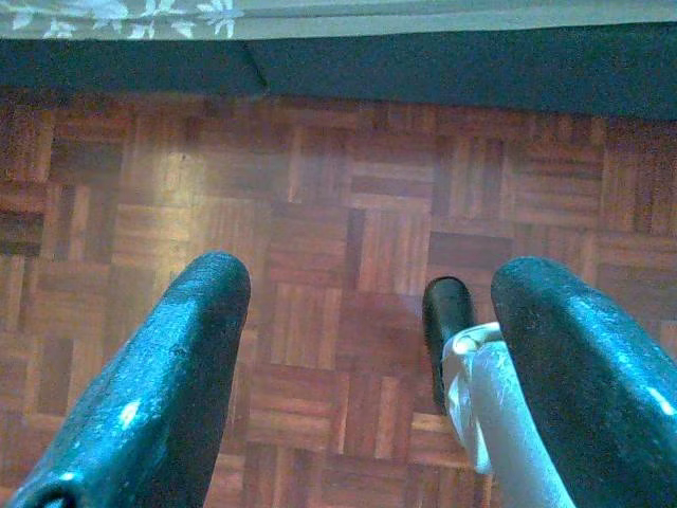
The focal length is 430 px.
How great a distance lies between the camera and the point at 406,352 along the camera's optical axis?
2.184 feet

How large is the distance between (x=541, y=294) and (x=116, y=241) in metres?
0.74

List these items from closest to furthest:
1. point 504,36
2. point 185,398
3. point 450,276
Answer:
point 185,398 → point 504,36 → point 450,276

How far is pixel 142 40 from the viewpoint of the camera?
505 millimetres

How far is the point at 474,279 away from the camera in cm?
66.4

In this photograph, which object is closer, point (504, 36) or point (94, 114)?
point (504, 36)

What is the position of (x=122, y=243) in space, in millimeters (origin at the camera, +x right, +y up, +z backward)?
(-365, 18, -700)

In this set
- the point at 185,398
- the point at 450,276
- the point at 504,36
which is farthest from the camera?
the point at 450,276

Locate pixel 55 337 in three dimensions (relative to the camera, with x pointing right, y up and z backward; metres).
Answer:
(-0.478, -0.137, -0.701)

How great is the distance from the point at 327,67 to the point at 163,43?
0.20 m

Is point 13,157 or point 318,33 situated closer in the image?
point 318,33

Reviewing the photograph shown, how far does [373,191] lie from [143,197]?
38.1 centimetres

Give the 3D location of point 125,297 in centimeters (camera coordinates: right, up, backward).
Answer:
(-35.8, -7.1, -69.6)

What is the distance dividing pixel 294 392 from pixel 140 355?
2.126 ft

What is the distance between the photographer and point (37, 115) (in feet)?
2.36

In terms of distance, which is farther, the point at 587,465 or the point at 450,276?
the point at 450,276

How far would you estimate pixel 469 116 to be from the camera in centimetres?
67.3

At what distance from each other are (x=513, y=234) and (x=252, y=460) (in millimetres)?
548

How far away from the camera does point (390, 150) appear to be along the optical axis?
0.68 meters

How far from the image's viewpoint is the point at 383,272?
2.210 feet

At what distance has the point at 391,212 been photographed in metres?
0.68

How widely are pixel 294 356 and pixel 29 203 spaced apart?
0.52 meters

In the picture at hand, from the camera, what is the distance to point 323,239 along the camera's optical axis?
2.236ft
